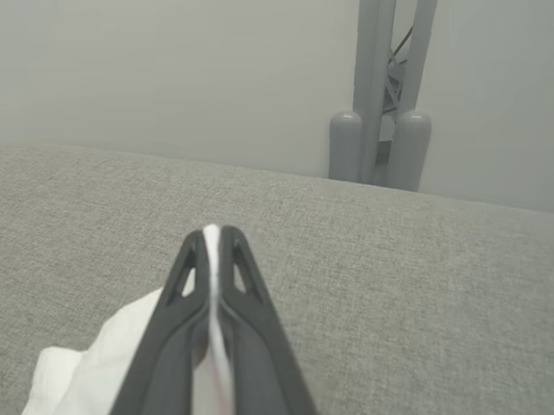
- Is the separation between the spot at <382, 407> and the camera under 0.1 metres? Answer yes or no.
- no
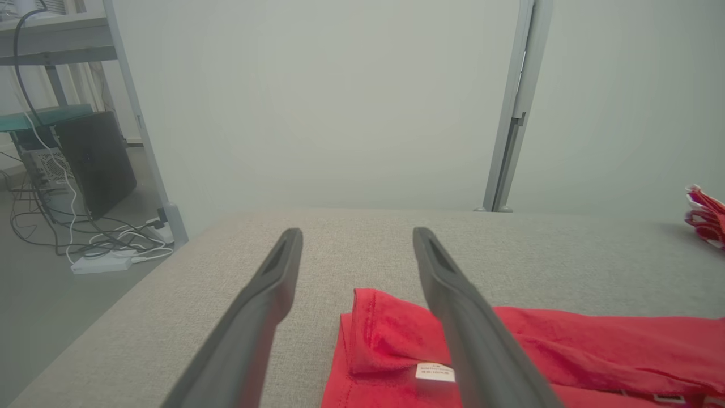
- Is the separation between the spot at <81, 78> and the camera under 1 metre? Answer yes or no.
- no
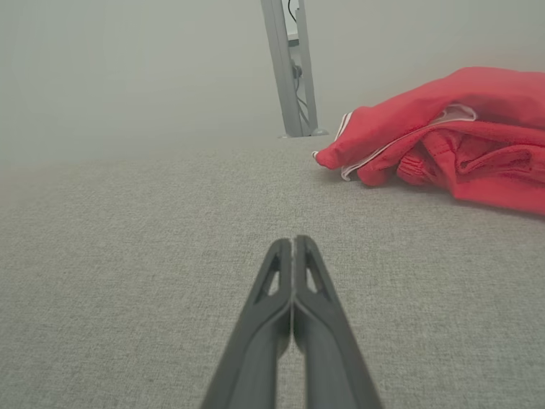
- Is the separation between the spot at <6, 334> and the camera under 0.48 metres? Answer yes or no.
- yes
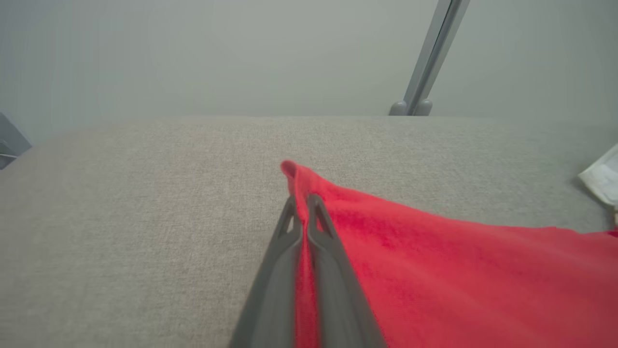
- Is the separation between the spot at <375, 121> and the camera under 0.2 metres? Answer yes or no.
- no
